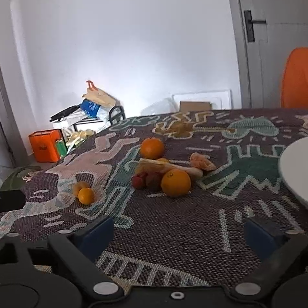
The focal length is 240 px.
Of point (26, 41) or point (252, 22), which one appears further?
point (26, 41)

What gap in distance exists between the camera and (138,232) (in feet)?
0.872

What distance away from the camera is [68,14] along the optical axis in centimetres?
187.1

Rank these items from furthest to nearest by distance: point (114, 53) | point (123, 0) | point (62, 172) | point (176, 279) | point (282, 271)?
point (114, 53)
point (123, 0)
point (62, 172)
point (176, 279)
point (282, 271)

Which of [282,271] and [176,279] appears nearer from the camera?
[282,271]

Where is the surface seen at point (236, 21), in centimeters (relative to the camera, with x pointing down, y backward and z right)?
(-94.6, -144.9, 55.7)

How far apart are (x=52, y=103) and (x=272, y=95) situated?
6.881ft

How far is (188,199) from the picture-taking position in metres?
0.303

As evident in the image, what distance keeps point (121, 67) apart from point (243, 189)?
1.858 meters

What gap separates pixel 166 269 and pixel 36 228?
200mm

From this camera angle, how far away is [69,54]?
2.053 metres

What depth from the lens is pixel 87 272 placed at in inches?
2.53

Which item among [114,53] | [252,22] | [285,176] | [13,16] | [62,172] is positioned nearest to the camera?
[285,176]

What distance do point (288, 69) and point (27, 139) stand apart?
108.49 inches

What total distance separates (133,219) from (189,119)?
14.03 inches

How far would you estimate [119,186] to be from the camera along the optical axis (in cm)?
36.5

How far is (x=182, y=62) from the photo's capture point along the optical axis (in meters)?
1.738

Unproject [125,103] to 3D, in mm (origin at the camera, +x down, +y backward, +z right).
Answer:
(-436, -2078, -254)

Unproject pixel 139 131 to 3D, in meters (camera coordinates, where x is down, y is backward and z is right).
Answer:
(-0.055, -0.577, -0.035)

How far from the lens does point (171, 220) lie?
0.275 metres

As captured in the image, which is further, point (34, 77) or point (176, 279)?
point (34, 77)

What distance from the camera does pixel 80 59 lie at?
6.706 feet

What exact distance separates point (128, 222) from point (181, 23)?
1.700 m
